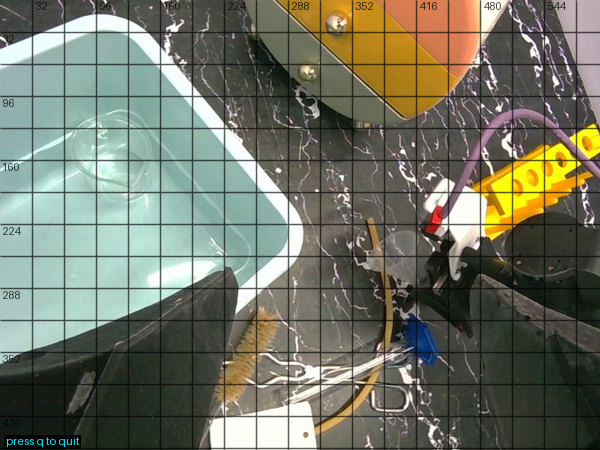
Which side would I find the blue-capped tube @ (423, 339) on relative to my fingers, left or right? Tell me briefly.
I'd say right.
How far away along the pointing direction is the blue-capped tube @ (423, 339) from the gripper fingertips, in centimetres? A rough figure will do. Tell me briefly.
About 11 cm, forward only.
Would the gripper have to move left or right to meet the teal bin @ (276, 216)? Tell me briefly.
For the teal bin @ (276, 216), it's left.
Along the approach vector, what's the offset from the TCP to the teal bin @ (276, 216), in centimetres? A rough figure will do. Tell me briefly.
Approximately 12 cm.
